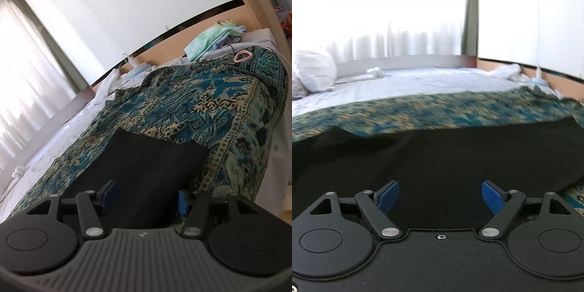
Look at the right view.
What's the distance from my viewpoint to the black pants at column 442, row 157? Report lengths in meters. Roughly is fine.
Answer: Around 0.26 meters.
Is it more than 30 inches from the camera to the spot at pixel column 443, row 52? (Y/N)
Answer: Y.
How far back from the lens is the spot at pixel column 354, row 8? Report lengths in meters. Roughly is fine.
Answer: Around 1.04 meters.
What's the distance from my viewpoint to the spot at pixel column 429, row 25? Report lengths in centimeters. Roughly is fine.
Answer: Around 141 centimeters.
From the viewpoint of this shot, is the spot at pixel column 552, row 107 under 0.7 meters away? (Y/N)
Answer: Y.
